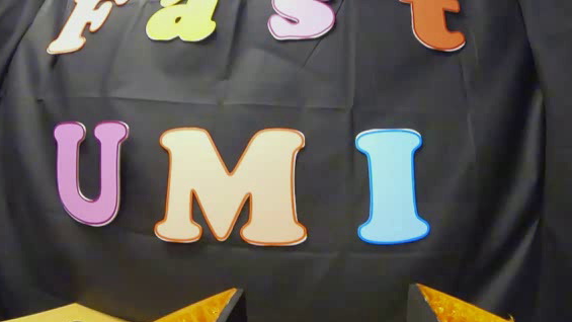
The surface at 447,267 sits 0.701 m from the camera.
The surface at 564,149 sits 0.655 m from the camera.
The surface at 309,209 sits 0.743 m from the camera.
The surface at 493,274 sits 0.714 m from the camera.
